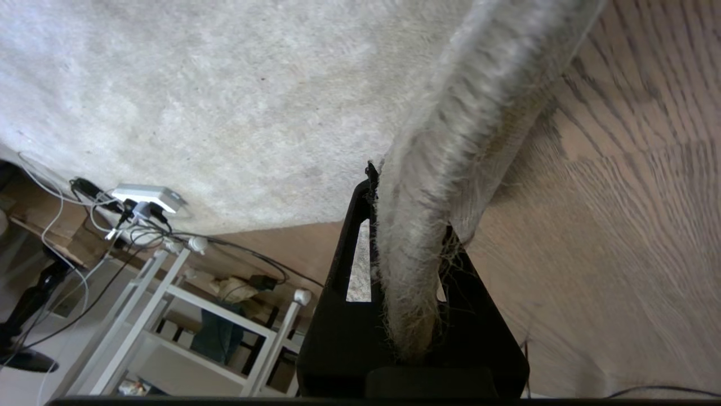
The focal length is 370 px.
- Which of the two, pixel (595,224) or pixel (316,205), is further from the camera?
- Pixel (316,205).
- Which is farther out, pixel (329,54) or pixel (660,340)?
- Pixel (660,340).
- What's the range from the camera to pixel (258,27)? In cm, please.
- ~31.0 cm.
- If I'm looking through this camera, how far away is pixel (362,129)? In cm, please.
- ~37.8 cm.
